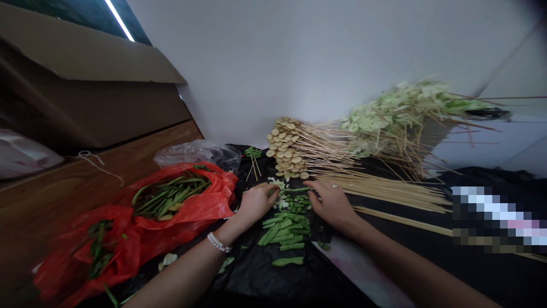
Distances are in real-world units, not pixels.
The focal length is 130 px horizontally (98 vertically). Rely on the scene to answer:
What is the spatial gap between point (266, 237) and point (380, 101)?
25.21 inches

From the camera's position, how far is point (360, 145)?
55.9 centimetres

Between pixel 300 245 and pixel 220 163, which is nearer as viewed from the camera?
pixel 300 245

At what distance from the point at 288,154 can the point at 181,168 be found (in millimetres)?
332

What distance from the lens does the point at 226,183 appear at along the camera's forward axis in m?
0.329

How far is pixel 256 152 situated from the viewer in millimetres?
605

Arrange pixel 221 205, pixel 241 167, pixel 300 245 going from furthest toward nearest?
pixel 241 167 → pixel 221 205 → pixel 300 245

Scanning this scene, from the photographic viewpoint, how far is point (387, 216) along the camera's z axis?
0.303 metres

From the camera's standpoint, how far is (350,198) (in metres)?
0.378

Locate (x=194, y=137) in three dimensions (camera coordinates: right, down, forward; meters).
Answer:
(-0.425, -0.123, 0.673)

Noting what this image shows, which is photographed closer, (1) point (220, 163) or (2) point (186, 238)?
(2) point (186, 238)

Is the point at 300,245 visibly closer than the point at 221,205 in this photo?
Yes

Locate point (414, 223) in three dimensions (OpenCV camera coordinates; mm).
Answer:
(292, 191, 285)

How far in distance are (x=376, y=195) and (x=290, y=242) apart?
0.276m

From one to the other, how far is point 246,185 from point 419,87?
2.218 ft

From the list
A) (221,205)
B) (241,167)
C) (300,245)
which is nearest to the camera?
(300,245)

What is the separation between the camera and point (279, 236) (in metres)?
0.274

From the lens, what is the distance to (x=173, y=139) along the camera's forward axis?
1.767ft

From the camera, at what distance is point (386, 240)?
0.212m

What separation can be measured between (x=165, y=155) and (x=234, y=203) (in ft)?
0.999

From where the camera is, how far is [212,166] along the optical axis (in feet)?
1.394

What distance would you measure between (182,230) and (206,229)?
46 mm

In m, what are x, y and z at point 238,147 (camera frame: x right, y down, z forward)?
(-0.206, -0.059, 0.690)
